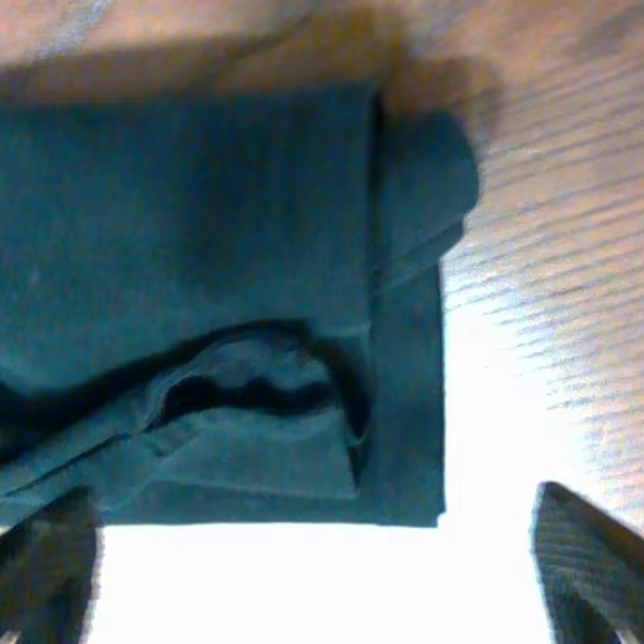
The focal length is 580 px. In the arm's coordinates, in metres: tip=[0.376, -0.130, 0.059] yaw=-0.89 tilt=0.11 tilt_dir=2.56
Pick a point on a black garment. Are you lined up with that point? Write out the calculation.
Black garment: at (95, 296)
Where the gripper would land: (336, 353)
Error right in the picture: about -0.057 m
Error up in the picture: about 0.017 m
Picture right, in the arm's axes = (cos(yaw), sin(yaw)) = (cos(-0.89), sin(-0.89)) = (0.629, -0.777)
Picture up, in the arm's axes = (-sin(yaw), cos(yaw)) = (0.777, 0.629)
Move = error right * picture right + error up * picture up = -0.057 * (0.629, -0.777) + 0.017 * (0.777, 0.629) = (-0.023, 0.055) m
Goal = tip + move = (0.376, -0.130) + (-0.023, 0.055) = (0.353, -0.075) m
Distance to move = sqrt((-0.023)^2 + 0.055^2) = 0.060 m
Lined up (within 0.02 m)? 0.060 >= 0.02, so no
